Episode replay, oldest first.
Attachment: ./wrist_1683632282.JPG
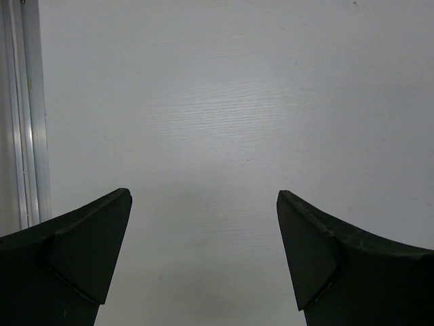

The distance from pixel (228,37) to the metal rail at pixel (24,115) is 34 cm.
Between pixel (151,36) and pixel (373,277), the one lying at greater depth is pixel (151,36).
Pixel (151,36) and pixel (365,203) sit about 42 cm from each other.
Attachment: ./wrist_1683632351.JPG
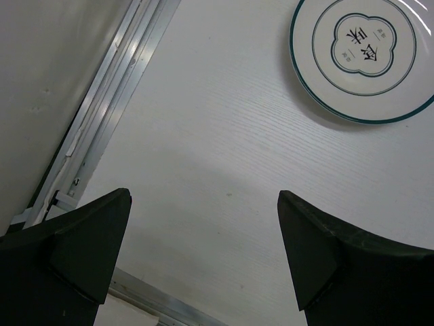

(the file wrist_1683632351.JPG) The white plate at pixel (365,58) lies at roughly 29 cm from the camera.
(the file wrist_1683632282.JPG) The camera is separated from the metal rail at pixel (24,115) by 41 cm.
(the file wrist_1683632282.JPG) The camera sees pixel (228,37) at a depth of 41 cm.
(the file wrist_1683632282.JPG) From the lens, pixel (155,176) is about 40 cm away.
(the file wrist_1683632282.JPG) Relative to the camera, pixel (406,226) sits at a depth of 40 cm.
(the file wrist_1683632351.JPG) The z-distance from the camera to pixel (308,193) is 30 cm.
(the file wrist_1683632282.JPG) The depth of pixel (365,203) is 40 cm.
